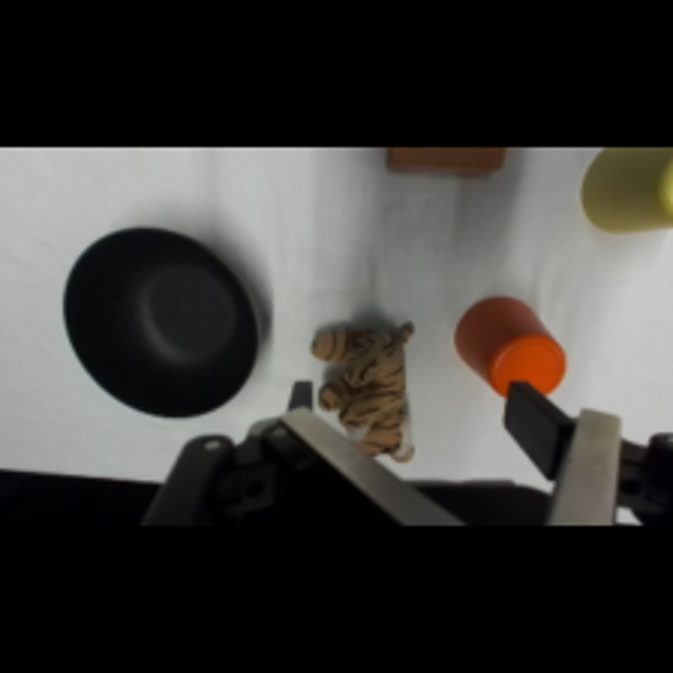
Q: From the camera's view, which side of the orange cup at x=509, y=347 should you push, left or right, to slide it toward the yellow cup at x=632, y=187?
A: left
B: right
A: A
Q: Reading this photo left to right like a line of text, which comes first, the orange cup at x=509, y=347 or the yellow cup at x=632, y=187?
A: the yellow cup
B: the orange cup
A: B
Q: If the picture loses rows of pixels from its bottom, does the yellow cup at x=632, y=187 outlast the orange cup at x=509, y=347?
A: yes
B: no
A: A
